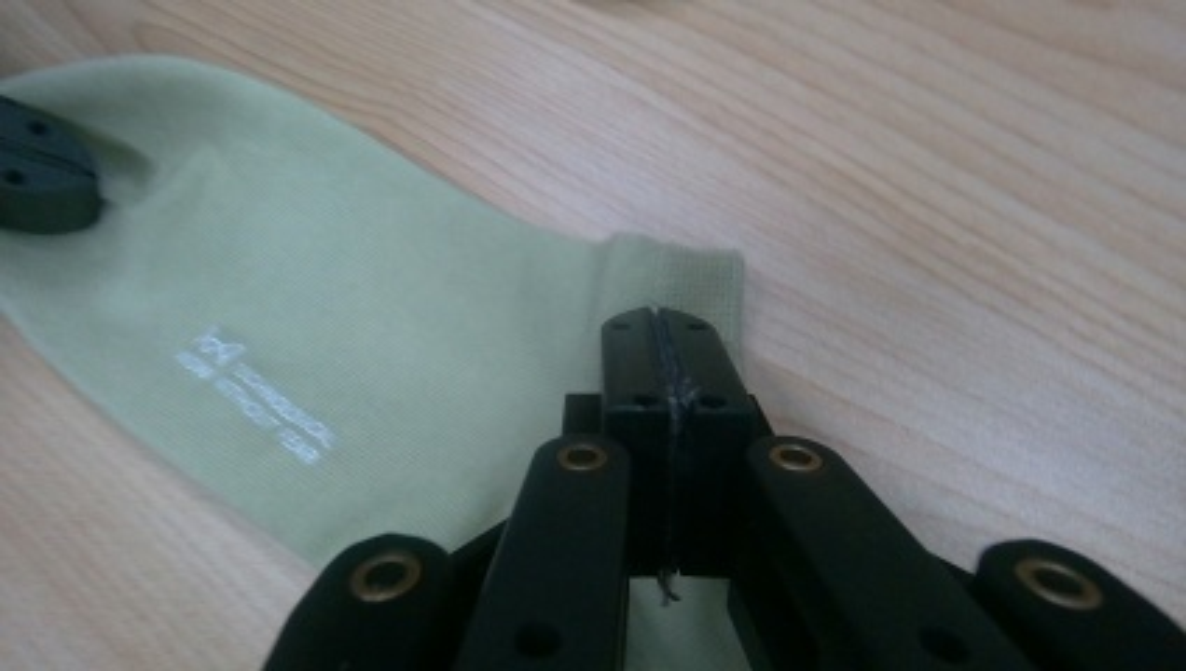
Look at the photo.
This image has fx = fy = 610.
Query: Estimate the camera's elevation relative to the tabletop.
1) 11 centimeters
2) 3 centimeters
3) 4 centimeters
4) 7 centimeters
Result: 1)
